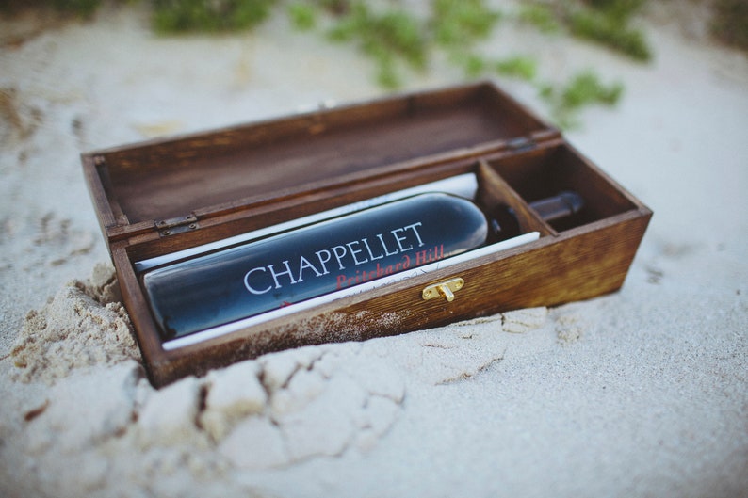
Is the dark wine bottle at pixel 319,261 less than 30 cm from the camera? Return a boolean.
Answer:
False
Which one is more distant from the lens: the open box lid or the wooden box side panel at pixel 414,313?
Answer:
The open box lid
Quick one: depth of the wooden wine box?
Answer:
Around 47.1 cm
